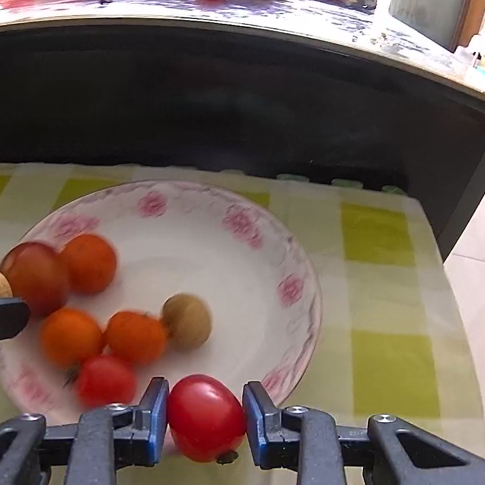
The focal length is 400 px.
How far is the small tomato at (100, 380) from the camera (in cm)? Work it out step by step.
True size ~ 2.9 cm
Endpoints: (75, 383), (136, 377)
Apparent size = sqrt((136 - 75)**2 + (383 - 377)**2) = 61 px
Distance from the camera = focal length * true size / apparent size = 400 * 2.9 / 61 = 19.0 cm
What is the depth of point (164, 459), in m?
0.185
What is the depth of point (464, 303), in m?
0.656
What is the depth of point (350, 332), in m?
0.228
